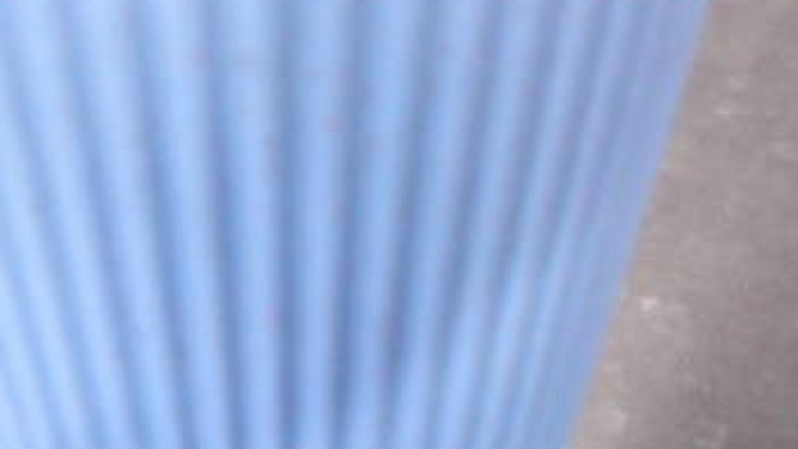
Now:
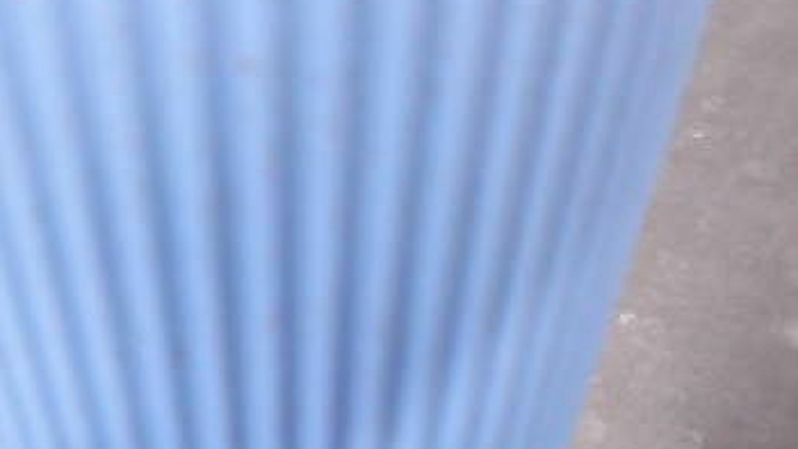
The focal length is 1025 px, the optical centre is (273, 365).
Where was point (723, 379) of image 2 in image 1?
[749, 370]
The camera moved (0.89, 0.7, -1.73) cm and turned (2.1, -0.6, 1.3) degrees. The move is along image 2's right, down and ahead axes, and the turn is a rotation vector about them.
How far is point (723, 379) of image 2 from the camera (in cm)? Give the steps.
Same point in image 1: (749, 370)
Lens distortion: small
Corrected for the turn = (749, 370) rotated by (-2.1, 0.6, -1.3) degrees = (763, 397)
Disparity in x = 763 - 723 = 40 px
Pixels from centre = 763 - 273 = 490 px
Depth = (focal length × move right - pixels from centre × move ahead) / disparity = (1025 × 0.89 - 490 × (-1.73)) / 40 = (912.25 - (-847.7)) / 40 = 1759.95 / 40 = 44.0 cm
